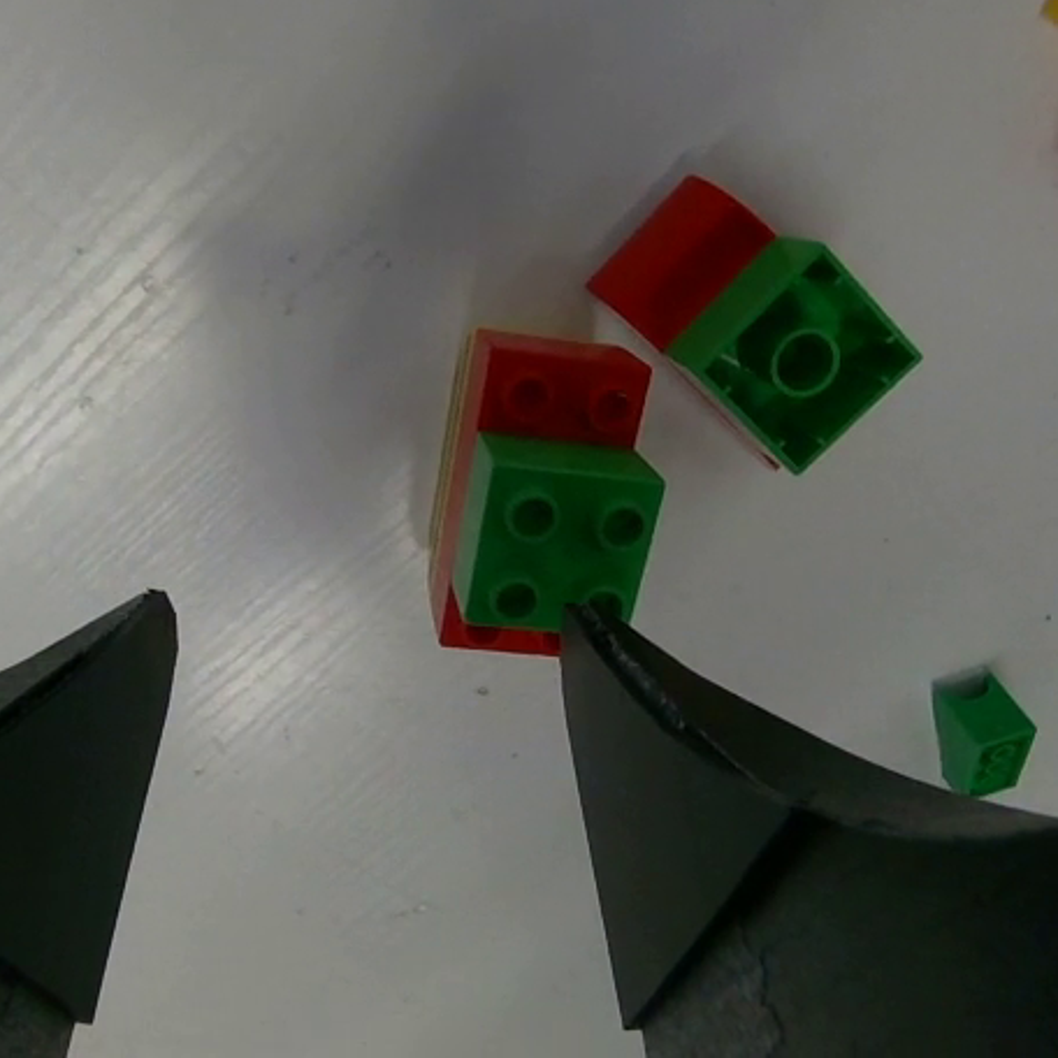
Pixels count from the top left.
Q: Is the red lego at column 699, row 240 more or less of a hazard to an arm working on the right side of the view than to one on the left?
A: more
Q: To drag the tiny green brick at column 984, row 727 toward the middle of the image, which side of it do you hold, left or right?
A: left
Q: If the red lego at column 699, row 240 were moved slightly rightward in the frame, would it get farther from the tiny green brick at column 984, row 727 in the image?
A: no
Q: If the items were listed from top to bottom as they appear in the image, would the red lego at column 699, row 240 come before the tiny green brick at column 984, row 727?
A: yes
